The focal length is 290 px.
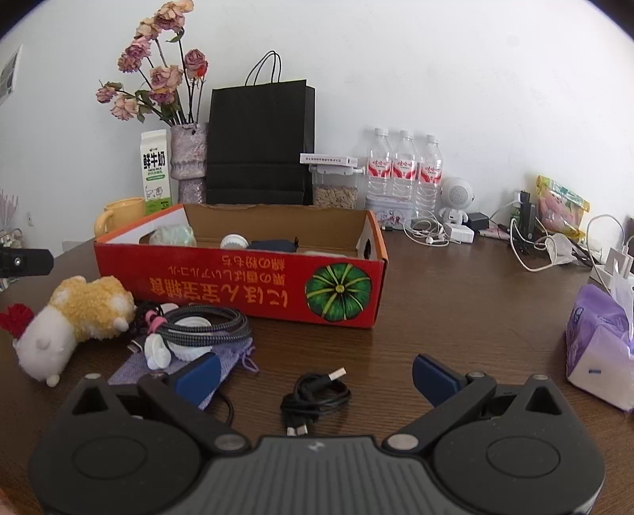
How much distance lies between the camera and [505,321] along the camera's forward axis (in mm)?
301

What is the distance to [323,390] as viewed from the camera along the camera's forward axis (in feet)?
0.670

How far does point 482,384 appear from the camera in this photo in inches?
3.07

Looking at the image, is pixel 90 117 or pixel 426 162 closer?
pixel 426 162

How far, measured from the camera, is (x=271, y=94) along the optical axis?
562 millimetres

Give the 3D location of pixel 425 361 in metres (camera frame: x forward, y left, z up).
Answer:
(0.117, -0.046, -0.032)

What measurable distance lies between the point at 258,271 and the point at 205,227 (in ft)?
0.928

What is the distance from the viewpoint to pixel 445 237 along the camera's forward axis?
0.569 metres

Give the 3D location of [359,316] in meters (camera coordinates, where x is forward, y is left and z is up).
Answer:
(0.271, -0.038, -0.028)

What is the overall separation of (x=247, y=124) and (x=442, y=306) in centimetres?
57.7

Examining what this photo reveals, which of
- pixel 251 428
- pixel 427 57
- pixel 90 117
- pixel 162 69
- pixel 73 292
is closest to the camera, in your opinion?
pixel 251 428

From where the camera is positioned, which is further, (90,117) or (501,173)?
(90,117)

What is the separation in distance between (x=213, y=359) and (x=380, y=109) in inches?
28.19

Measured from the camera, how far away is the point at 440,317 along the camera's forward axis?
1.008 feet

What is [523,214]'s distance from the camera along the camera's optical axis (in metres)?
0.605

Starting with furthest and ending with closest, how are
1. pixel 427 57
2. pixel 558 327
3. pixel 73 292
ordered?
pixel 427 57 > pixel 558 327 > pixel 73 292

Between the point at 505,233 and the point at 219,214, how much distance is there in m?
0.676

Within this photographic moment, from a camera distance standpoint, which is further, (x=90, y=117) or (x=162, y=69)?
(x=90, y=117)

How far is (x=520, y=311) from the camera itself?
0.321 meters

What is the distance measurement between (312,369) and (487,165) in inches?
27.71

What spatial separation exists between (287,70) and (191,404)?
80.2cm

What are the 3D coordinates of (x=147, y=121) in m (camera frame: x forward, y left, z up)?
(0.721, 0.547, 0.530)

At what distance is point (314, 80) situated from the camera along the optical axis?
615 mm
